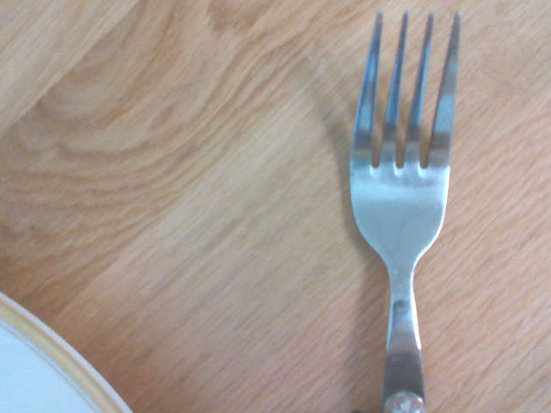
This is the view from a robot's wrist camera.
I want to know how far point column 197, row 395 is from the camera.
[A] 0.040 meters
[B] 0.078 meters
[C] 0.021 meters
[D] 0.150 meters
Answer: D
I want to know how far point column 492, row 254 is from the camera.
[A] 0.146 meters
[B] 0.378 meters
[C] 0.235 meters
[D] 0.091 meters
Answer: A
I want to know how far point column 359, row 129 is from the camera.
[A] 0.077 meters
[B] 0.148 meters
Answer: B
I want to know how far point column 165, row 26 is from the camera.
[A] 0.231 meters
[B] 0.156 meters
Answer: B
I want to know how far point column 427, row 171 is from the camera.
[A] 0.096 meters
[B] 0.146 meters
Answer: B
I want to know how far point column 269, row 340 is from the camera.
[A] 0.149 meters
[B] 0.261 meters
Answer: A
